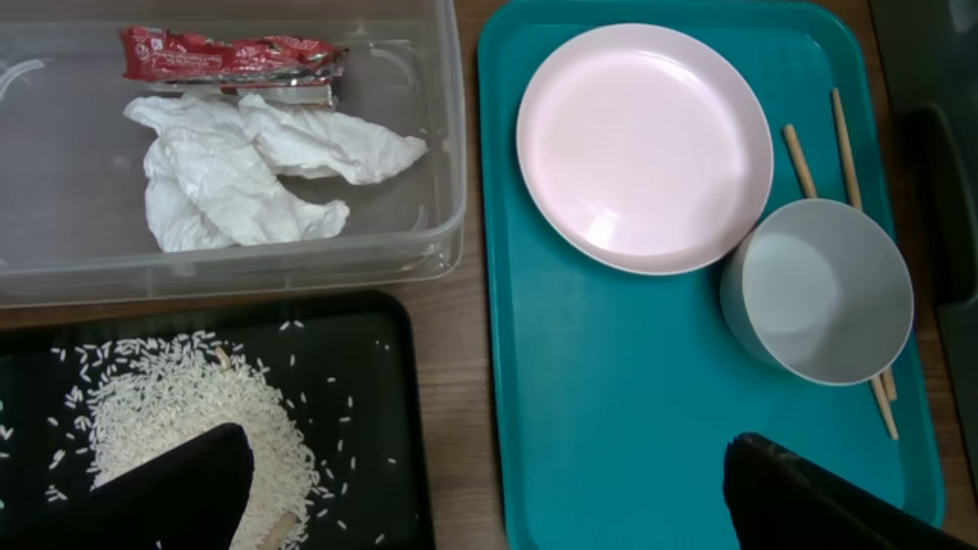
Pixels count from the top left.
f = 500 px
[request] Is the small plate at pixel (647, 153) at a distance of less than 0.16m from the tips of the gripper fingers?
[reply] no
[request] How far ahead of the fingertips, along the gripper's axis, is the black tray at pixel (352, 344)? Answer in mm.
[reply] Still 200mm.
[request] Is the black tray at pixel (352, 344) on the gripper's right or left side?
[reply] Easy: left.
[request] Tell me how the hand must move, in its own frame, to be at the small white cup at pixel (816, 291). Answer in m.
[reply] Shift 0.240m right, 0.097m down and 0.250m forward.
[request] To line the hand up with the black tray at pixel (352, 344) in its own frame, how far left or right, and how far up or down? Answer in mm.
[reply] Move 90mm left and 110mm down.
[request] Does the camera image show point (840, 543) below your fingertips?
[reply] Yes.
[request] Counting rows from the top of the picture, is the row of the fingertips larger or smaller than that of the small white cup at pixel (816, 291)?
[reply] The row number is larger for the fingertips.
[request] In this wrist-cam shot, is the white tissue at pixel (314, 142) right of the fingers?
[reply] no
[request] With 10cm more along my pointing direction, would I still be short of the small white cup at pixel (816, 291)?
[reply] yes
